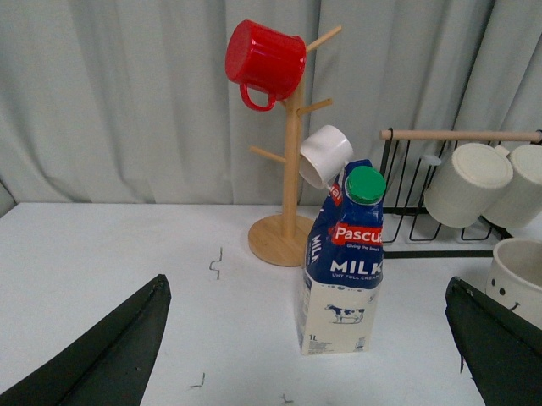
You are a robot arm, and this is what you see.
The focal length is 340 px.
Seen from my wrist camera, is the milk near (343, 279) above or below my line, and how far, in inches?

down: 5.2 inches

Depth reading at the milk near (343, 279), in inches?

approx. 11.6 inches

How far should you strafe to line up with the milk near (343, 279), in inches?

right: 2.1 inches

